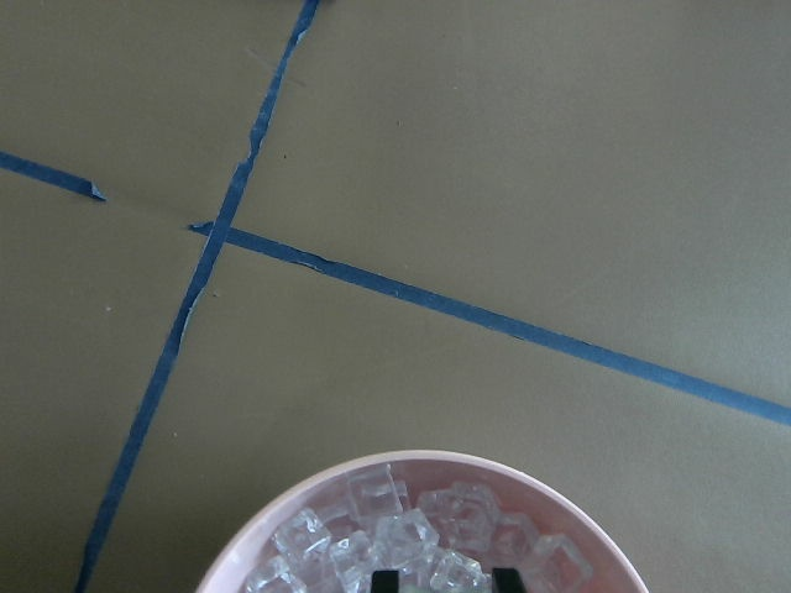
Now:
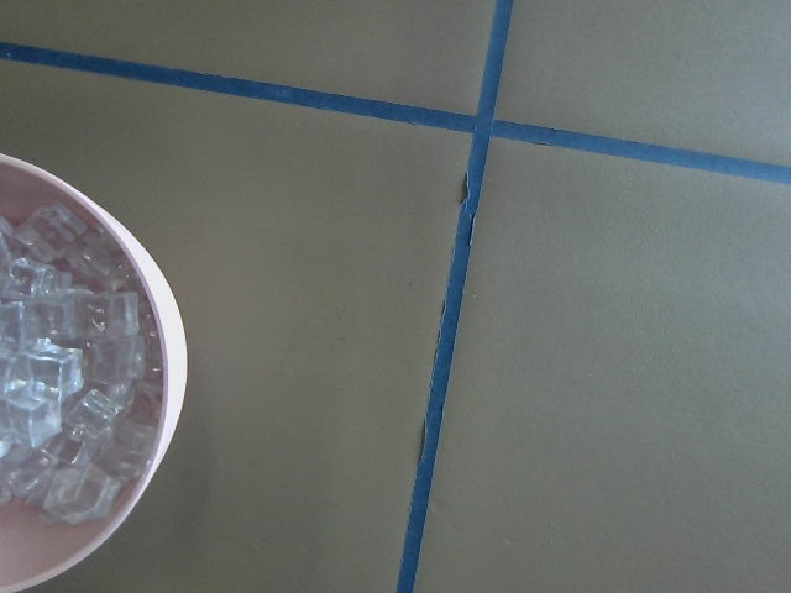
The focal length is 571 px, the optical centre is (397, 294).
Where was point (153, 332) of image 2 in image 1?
out of view
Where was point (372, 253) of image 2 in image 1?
[754, 565]
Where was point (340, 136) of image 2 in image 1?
[729, 433]
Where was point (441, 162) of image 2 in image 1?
out of view
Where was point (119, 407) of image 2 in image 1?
out of view
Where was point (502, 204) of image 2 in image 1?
out of view
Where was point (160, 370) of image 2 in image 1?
out of view
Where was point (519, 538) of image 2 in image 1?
out of view
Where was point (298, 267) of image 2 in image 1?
[674, 568]
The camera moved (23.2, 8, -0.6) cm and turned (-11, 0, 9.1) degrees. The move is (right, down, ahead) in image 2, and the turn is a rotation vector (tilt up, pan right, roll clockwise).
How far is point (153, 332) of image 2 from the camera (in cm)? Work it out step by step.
Match in image 1: out of view, so can't triangulate
Depth ≈ 29.6 cm
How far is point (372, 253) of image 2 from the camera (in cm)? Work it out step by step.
Match in image 1: (754, 565)
Lens distortion: small
With the camera's turn undone = (754, 565) rotated by (11, 0, -9.1) degrees = (761, 386)
Parallax in x = 761 - 372 = 389 px
Pixels from centre = 761 - 397 = 364 px
Depth = (focal length · move right - pixels from centre · move ahead) / parallax = (571 · 23.2 - 364 · (-0.6)) / 389 = (13247.2 - (-218.4)) / 389 = 13465.6 / 389 = 34.6 cm
